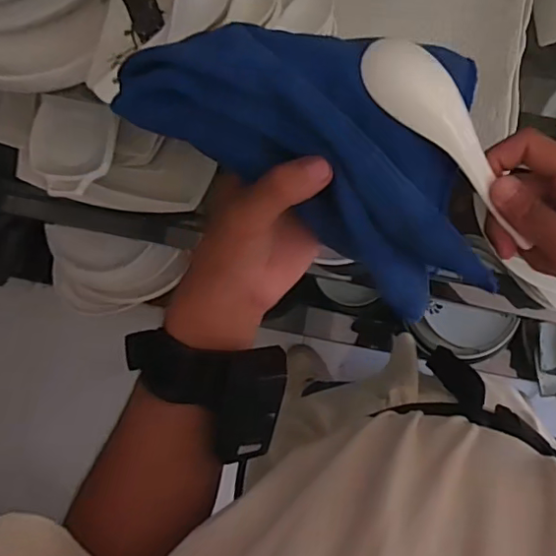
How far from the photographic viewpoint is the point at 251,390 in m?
0.331

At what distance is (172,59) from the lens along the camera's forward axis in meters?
0.265

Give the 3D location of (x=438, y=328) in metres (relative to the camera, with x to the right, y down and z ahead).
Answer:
(0.318, 0.097, 1.047)

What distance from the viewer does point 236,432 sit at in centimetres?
34.0

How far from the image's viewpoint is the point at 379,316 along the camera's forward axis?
7.381ft

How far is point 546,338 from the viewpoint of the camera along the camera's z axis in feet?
3.630

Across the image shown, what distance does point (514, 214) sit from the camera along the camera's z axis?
0.272 meters

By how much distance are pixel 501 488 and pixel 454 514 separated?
4.3cm

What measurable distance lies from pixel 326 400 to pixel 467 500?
234 mm

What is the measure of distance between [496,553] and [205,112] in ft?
0.824

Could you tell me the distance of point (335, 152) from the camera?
0.856ft

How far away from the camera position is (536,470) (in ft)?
1.094

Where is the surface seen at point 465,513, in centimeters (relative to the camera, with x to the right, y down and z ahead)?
(10.0, 12.2, 28.2)

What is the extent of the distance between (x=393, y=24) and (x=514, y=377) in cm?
109.9

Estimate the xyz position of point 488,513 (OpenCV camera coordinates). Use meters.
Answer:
(0.112, 0.124, 0.283)

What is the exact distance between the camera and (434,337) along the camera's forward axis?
1.047 meters

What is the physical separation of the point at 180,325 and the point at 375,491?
149 millimetres
